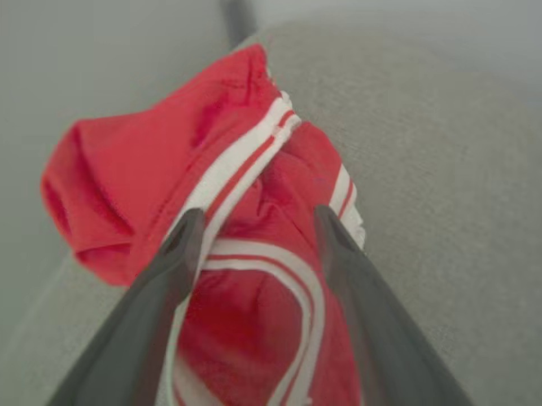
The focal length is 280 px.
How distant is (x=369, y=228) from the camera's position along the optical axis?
163mm

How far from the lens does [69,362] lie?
0.166m

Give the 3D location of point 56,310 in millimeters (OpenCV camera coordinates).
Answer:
(-138, 69, 175)

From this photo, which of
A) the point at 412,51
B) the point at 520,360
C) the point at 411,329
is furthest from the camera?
the point at 412,51

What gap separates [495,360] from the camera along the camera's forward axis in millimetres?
142

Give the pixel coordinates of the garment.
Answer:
[139,170]

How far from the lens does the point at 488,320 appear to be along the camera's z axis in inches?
5.79

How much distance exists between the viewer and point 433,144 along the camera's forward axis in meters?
0.174

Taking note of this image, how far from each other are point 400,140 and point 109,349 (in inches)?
7.14

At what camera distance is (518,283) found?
0.150m

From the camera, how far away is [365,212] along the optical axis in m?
0.166

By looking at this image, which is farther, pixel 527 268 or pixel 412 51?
pixel 412 51

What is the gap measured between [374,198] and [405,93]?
0.265ft

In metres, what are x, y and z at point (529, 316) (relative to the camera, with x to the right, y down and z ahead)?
(0.143, 0.063, 0.146)

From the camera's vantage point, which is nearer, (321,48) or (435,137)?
(435,137)

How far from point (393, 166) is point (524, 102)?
0.369 feet

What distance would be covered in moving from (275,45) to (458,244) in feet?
0.604

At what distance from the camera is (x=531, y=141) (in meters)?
0.173
